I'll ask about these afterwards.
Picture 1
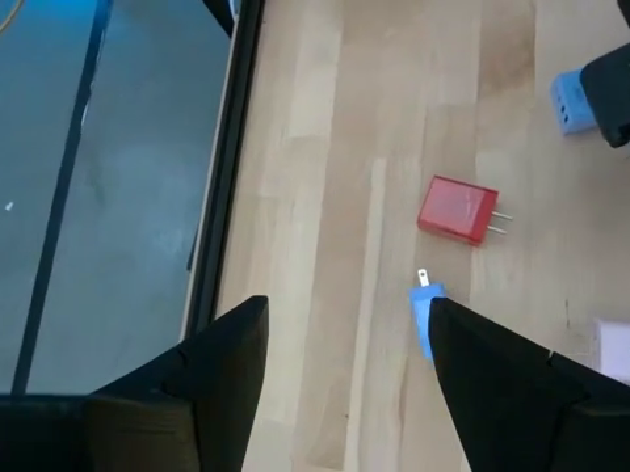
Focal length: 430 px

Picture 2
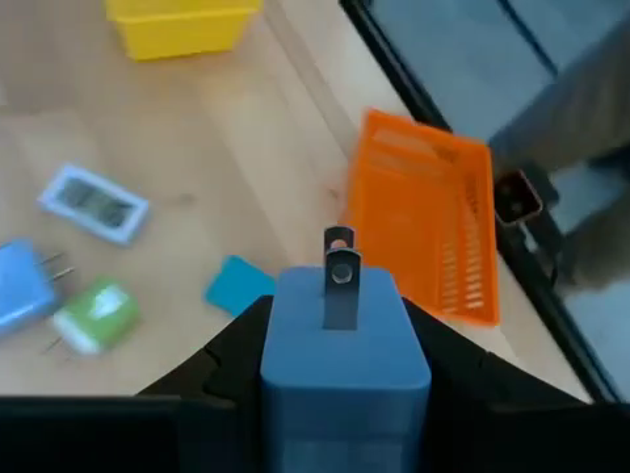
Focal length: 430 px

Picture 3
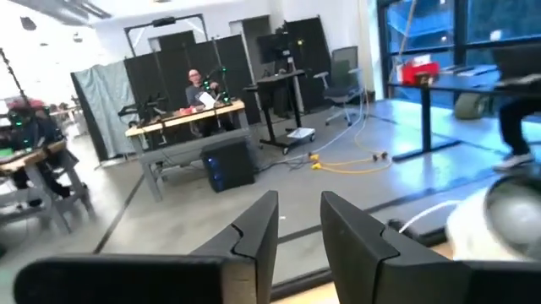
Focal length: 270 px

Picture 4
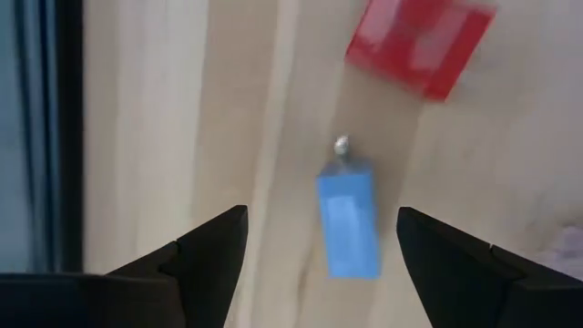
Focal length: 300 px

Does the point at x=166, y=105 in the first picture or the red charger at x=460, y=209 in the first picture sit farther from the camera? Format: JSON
{"result": "point at x=166, y=105 in the first picture"}
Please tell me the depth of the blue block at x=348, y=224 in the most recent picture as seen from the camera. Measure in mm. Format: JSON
{"result_mm": 152}
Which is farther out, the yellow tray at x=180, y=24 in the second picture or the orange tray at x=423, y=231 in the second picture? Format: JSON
{"result": "orange tray"}
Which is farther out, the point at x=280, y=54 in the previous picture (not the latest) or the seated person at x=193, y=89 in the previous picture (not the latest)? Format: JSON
{"result": "point at x=280, y=54 in the previous picture (not the latest)"}
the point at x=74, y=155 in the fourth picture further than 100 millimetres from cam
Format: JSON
{"result": true}
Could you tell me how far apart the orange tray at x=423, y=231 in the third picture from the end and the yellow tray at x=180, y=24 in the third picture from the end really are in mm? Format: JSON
{"result_mm": 261}
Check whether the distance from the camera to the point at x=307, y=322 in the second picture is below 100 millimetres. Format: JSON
{"result": true}
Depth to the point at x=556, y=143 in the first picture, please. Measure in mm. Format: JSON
{"result_mm": 373}
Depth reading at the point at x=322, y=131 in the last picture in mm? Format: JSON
{"result_mm": 189}
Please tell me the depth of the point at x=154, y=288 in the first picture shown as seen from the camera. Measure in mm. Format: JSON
{"result_mm": 1463}
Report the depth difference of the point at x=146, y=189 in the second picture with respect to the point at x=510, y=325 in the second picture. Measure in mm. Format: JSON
{"result_mm": -66}
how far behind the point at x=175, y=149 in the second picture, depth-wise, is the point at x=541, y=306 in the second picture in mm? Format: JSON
{"result_mm": 64}
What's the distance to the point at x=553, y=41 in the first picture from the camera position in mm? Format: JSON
{"result_mm": 394}
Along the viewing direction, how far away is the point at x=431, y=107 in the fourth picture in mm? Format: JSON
{"result_mm": 171}
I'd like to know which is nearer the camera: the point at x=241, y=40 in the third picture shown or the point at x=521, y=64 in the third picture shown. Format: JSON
{"result": "point at x=521, y=64 in the third picture shown"}
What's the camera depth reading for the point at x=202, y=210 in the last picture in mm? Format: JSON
{"result_mm": 220}
